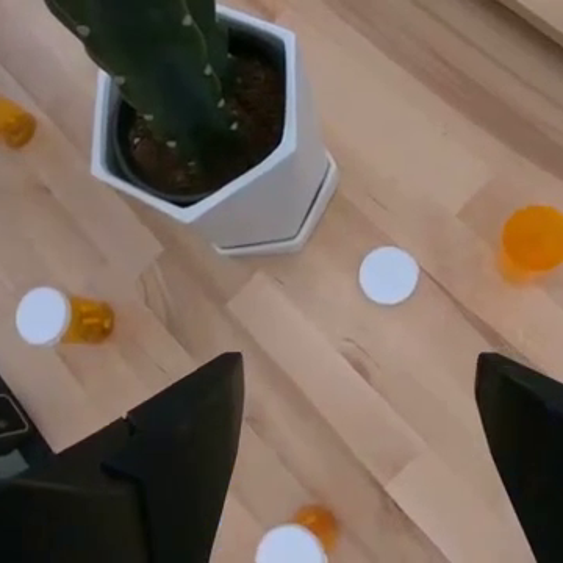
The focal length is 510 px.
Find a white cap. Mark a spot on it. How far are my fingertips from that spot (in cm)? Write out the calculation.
Where the fingertips would meet: at (367, 371), depth ~ 10.9 cm
White cap: at (46, 307), depth ~ 38.6 cm
Ahead = object depth - fingertip depth = 38.6 - 10.9 = 27.7 cm
Right of the fingertips ~ -22.0 cm
Down from the fingertips ~ -0.2 cm
Total distance = sqrt(ahead**2 + right**2 + down**2) = sqrt(27.7**2 + (-22.0)**2 + (-0.2)**2) = 35.4 cm
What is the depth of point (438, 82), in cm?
41.1
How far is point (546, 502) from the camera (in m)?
0.080
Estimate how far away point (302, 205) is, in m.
0.366
